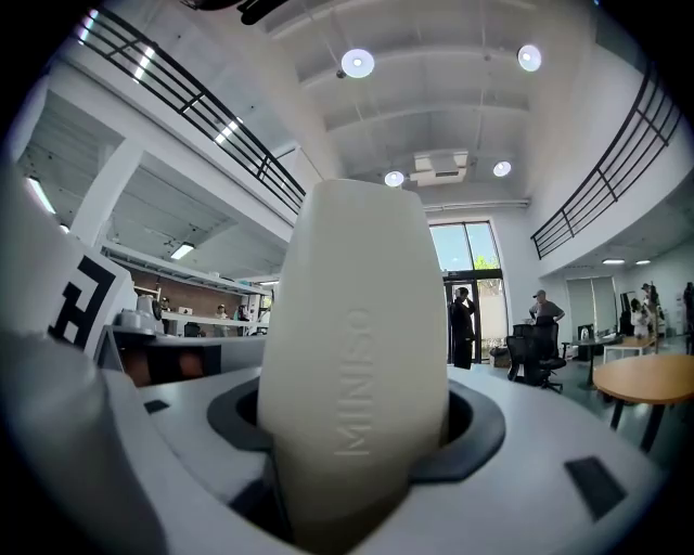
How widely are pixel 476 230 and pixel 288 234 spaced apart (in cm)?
580.8

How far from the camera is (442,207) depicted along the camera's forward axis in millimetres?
4594

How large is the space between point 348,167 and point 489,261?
5460 millimetres

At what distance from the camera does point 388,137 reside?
3683 mm

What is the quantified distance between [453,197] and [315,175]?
4.421 metres

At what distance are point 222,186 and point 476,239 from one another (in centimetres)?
651.3

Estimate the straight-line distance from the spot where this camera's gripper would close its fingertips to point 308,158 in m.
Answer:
4.636

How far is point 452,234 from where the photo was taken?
4.951 meters

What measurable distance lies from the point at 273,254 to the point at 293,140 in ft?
9.524

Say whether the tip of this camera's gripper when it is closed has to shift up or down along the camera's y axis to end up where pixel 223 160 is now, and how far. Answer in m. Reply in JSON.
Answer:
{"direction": "up", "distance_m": 1.458}

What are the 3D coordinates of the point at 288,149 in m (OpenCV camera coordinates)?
(-1.518, -3.200, 3.215)

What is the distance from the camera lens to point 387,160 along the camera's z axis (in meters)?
4.407

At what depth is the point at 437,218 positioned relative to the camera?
16.052 ft

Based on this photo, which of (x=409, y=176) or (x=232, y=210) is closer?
(x=232, y=210)

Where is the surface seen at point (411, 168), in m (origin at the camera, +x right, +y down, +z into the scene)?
(1.962, -3.632, 4.538)

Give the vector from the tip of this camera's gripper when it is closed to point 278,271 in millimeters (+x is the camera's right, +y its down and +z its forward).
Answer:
(-1872, -270, 3884)

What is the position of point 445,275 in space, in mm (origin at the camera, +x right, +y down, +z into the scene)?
(2904, -127, 4649)

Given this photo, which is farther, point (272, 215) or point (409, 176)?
point (409, 176)

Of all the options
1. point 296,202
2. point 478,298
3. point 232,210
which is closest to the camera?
point 232,210

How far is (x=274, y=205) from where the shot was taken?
6.631 feet

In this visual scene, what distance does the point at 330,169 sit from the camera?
419.7 cm

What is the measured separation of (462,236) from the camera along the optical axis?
15.786 ft

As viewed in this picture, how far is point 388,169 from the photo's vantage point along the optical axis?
4.689m

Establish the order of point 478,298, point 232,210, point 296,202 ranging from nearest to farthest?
point 232,210
point 296,202
point 478,298

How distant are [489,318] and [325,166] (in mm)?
6471

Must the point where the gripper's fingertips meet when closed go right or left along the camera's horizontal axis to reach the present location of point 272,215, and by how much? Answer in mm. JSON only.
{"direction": "left", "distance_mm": 1092}

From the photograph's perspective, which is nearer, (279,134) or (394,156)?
(279,134)
